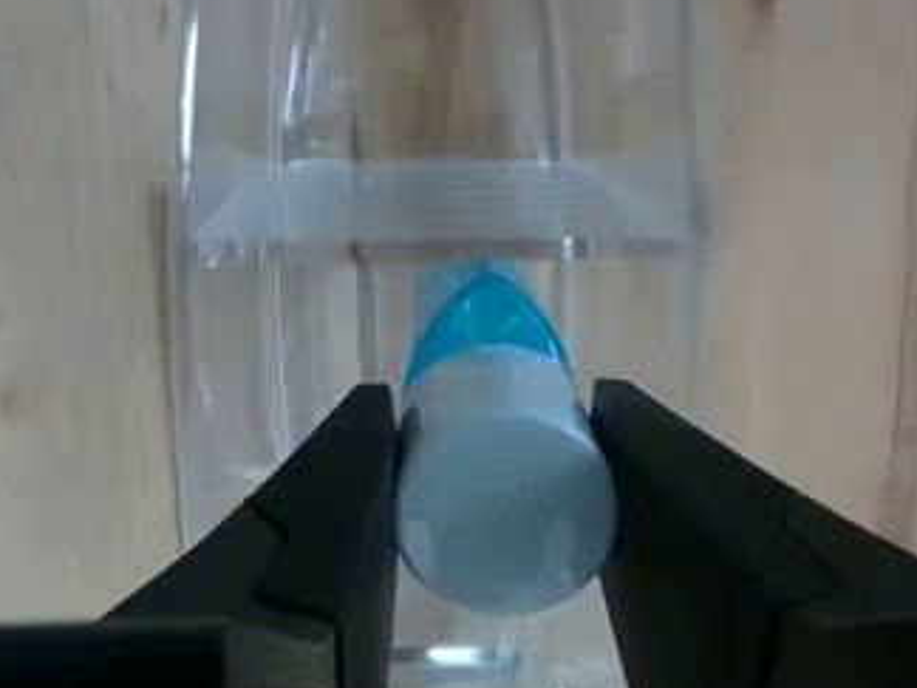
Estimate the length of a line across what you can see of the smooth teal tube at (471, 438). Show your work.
Physical span ~ 1.9 cm
Endpoints: (403, 438), (595, 438)
Span in the image = 595 - 403 = 192 px
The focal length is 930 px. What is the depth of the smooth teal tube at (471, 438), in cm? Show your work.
Distance from the camera = focal length * physical span / span in the image = 930 * 1.9 / 192 = 9.2 cm
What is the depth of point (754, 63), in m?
0.191
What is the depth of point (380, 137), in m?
0.192
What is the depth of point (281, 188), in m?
0.194
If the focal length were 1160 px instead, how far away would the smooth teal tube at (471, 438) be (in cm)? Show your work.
Distance from the camera = focal length * physical span / span in the image = 1160 * 1.9 / 192 = 11.5 cm
